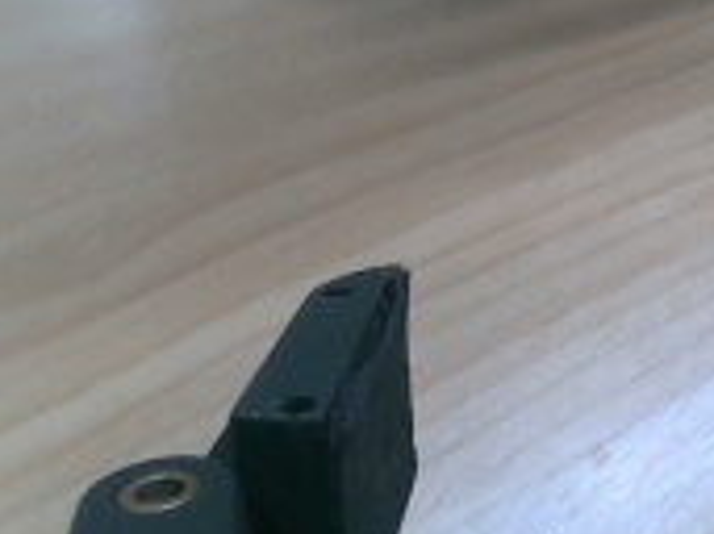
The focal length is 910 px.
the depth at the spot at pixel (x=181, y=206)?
6.8 inches
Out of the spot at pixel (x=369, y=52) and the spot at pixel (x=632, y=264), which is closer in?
the spot at pixel (x=632, y=264)
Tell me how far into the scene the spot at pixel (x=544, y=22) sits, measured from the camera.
8.0 inches
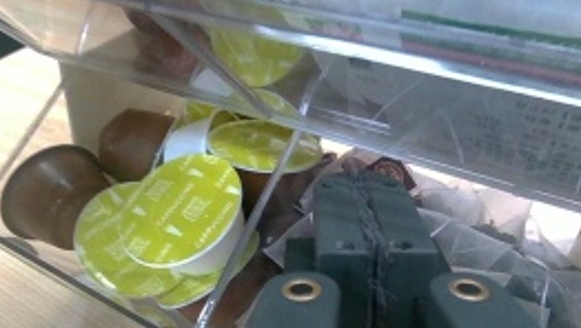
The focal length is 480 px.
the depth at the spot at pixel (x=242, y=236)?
7.2 inches
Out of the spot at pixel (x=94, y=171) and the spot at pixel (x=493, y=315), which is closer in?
the spot at pixel (x=493, y=315)
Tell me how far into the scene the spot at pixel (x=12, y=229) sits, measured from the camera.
8.7 inches
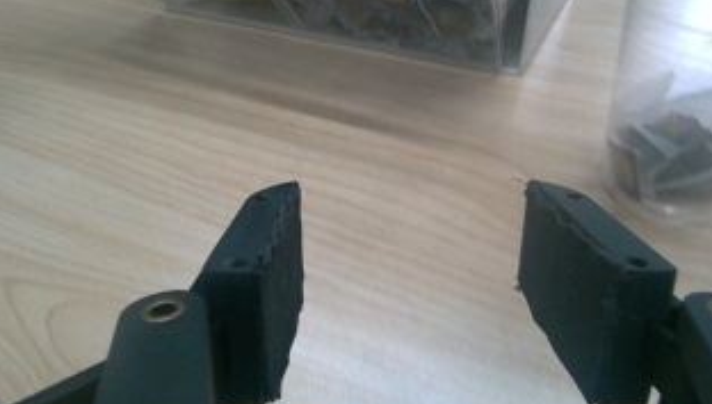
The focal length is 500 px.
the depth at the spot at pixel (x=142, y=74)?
11.6 inches
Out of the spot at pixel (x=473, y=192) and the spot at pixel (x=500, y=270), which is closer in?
the spot at pixel (x=500, y=270)
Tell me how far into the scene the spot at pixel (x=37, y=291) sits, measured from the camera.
7.4 inches
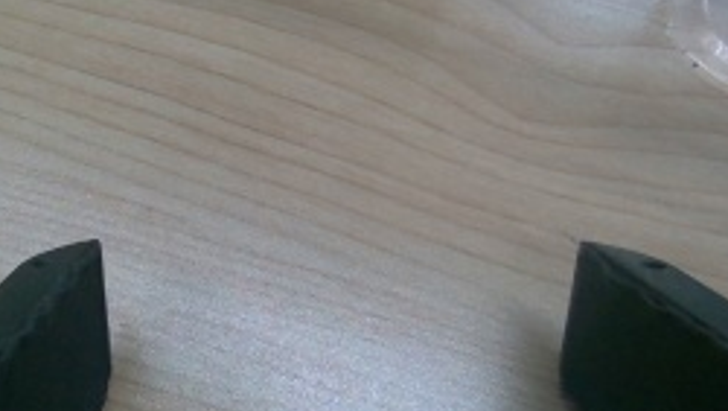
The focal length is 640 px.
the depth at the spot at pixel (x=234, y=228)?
4.5 inches
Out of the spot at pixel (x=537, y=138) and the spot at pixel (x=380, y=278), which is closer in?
the spot at pixel (x=380, y=278)
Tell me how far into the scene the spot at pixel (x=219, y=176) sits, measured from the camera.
4.8 inches
